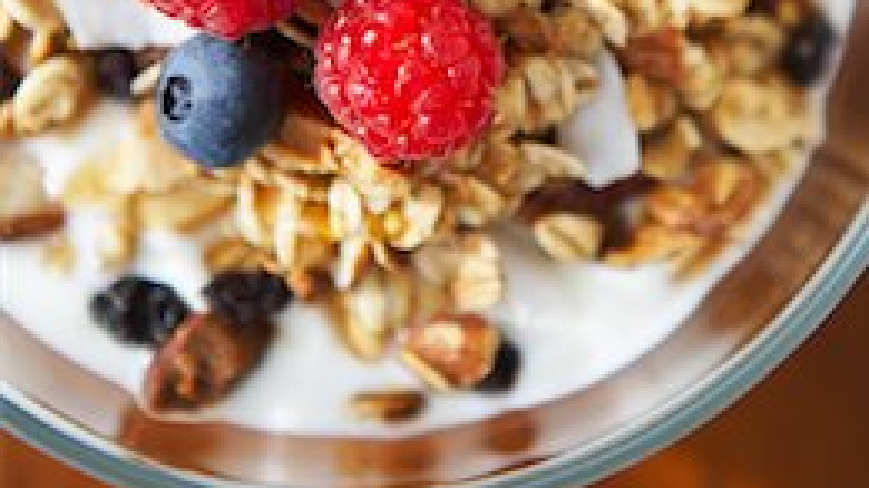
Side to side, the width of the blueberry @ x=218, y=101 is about 0.5 inches.
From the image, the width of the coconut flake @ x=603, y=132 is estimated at 0.3 inches.
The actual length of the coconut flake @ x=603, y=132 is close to 0.6 inches.
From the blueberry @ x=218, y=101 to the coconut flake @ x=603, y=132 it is 1.7 inches.
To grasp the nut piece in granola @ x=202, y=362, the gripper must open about 0.3 inches.
